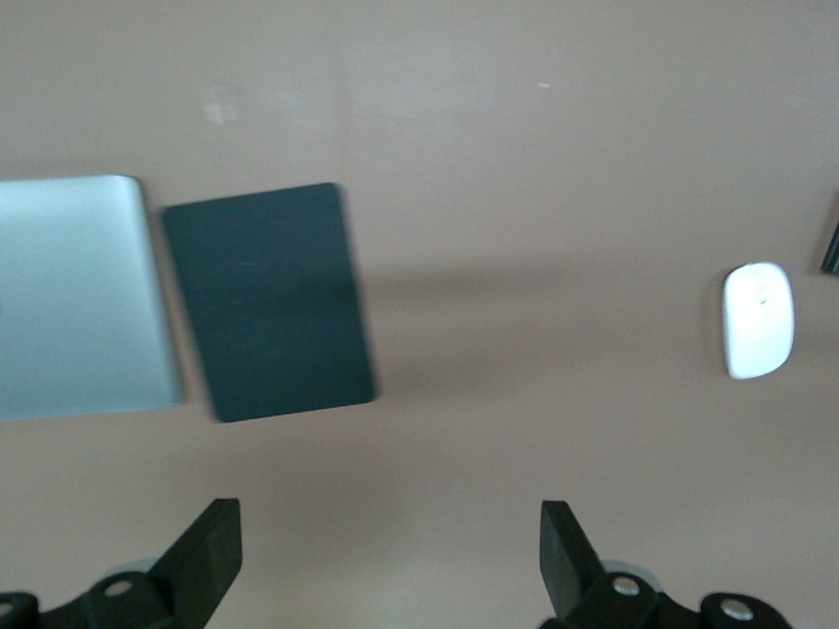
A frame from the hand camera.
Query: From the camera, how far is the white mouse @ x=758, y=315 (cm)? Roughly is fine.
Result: approximately 48 cm
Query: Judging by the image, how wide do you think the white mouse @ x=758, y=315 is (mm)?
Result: approximately 69 mm
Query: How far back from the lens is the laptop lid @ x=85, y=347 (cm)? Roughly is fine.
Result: approximately 46 cm
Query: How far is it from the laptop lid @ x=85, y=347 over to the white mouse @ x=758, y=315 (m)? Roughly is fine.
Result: approximately 0.63 m
